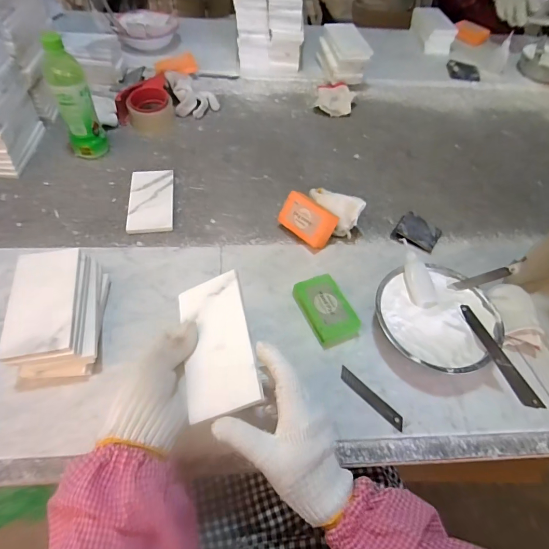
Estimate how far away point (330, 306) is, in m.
0.518
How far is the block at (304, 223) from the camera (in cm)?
61.1
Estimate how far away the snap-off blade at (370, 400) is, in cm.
46.8
